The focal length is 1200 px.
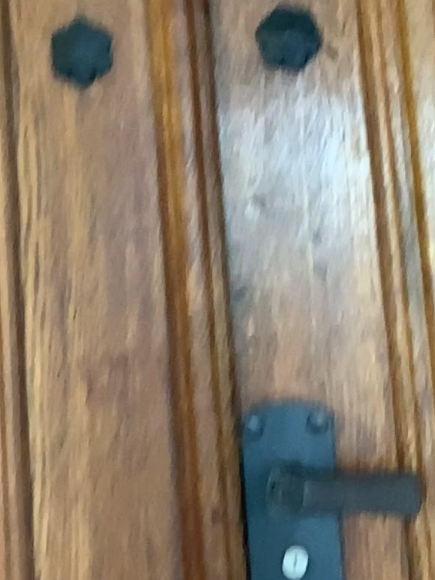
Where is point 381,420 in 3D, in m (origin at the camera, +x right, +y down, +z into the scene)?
(0.15, 0.12, 1.11)

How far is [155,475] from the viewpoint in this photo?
1.14 metres

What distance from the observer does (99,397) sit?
3.76 feet

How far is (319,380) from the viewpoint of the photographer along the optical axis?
3.69 feet

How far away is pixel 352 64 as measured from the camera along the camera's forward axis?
112 cm

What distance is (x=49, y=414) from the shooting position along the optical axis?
115 centimetres

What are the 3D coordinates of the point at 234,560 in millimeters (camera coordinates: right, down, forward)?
(16, 242, 1106)

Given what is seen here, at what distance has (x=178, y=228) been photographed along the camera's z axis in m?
1.12

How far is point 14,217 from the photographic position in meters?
1.16

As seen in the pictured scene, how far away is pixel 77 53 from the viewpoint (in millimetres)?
1155

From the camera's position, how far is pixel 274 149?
113 centimetres
